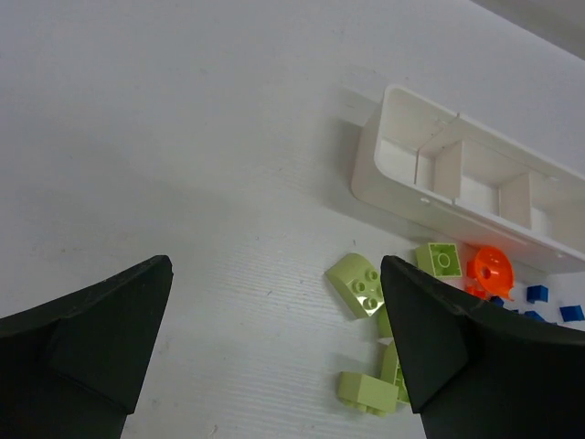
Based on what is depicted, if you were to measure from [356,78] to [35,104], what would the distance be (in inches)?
11.69

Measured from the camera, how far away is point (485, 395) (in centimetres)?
7.1

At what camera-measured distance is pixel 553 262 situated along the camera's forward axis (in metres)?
0.352

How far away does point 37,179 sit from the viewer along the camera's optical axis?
0.253 metres

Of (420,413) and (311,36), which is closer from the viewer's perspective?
(420,413)

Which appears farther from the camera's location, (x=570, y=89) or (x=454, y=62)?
(x=570, y=89)

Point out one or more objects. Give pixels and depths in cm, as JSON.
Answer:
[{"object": "green bricks", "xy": [358, 284], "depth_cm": 28.9}]

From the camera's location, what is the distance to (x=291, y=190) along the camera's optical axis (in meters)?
0.317

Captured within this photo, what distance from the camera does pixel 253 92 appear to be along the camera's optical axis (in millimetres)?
337

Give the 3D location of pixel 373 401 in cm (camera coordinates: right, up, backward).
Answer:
(5.5, -12.5, -25.0)

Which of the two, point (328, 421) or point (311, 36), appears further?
point (311, 36)

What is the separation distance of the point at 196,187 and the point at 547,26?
62.4 cm

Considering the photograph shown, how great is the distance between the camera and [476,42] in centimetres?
48.5

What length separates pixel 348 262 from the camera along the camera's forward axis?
29.7 cm

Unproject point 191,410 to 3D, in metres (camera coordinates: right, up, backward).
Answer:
(-0.070, -0.125, -0.240)

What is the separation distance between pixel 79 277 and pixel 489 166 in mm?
389

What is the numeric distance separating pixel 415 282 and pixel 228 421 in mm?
196

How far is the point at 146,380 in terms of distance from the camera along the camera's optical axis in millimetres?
236
